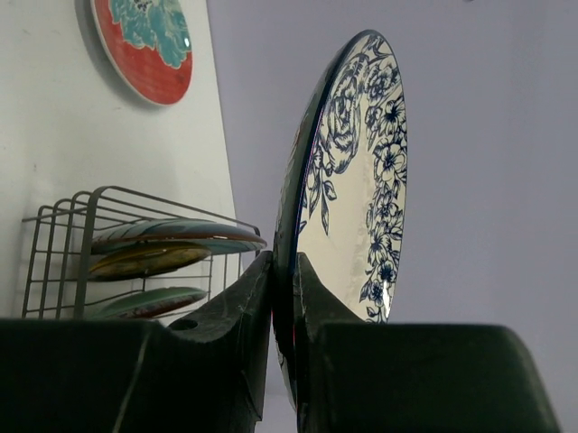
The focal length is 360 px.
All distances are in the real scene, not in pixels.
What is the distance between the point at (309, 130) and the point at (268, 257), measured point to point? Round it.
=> They're about 5 centimetres apart.
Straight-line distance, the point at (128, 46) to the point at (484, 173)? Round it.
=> About 65 centimetres.
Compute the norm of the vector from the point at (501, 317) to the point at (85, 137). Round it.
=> The distance is about 82 centimetres.
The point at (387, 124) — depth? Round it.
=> The depth is 25 centimetres.
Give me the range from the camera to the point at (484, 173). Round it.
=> That's 68 centimetres.
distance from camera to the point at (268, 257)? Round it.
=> It's roughly 13 centimetres from the lens.
